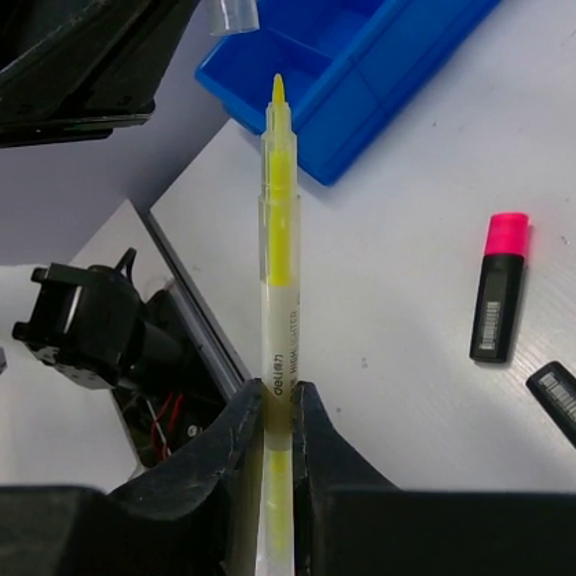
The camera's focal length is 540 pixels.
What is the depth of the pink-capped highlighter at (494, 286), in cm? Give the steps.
True span: about 2.6 cm
Edge pixels: (480, 284), (520, 290)
Span in pixels = sqrt((520 - 480)^2 + (290 - 284)^2) = 40 px
Distance = focal length * true span / span in pixels = 540 * 2.6 / 40 = 35.1 cm
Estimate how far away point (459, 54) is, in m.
0.475
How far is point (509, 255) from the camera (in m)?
0.355
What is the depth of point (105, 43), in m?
0.121
